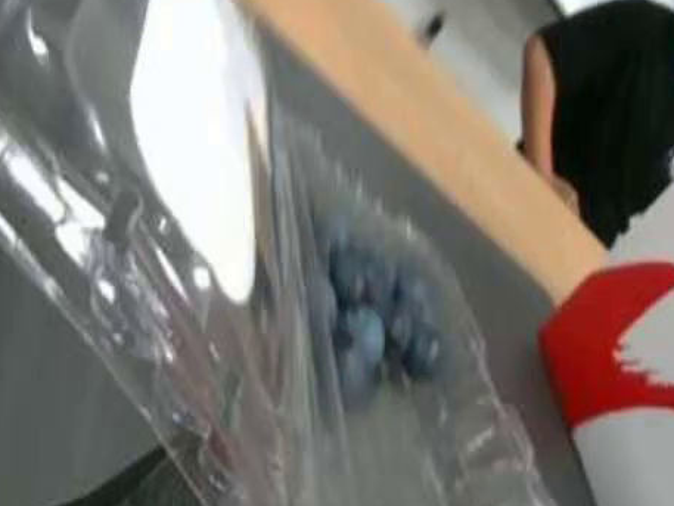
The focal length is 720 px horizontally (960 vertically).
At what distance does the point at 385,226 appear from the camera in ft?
1.138

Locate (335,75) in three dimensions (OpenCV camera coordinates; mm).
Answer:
(2, -75, 431)

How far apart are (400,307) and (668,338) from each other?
167 mm

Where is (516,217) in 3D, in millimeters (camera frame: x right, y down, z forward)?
(137, -19, 535)

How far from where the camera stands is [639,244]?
0.399 m

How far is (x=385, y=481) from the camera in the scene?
0.761 ft

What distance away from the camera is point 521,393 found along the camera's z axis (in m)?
0.362

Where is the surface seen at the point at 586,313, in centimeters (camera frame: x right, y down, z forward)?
(15.0, 2.7, 41.4)

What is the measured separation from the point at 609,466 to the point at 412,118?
22.1 cm

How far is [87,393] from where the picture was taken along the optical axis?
0.606ft

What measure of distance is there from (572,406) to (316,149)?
0.186 m

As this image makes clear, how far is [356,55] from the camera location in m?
0.487

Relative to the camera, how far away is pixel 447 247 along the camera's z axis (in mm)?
397

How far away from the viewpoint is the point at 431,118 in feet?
1.729

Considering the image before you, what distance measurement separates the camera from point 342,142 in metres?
0.381

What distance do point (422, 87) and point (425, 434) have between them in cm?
33.8
